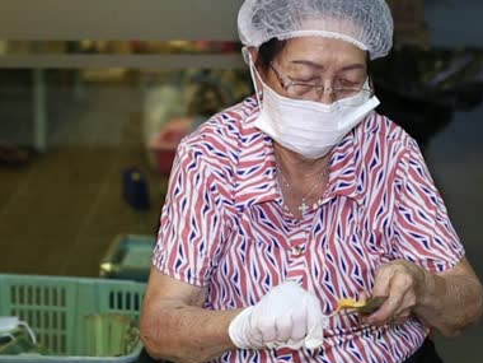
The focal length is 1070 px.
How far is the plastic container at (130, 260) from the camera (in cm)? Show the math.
Endpoints: (100, 261), (151, 261)
Actual span: about 16.7 cm
Span in pixels = 151 - 100 = 51 px
Depth = focal length * actual span / span in pixels = 1070 * 16.7 / 51 = 350.4 cm
